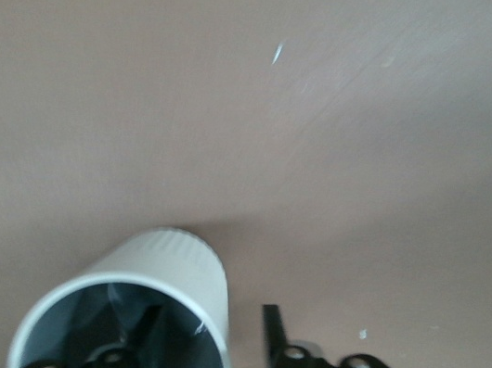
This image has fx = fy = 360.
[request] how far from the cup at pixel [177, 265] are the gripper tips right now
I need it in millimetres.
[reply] 31 mm.
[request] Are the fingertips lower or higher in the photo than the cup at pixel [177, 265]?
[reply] Lower.
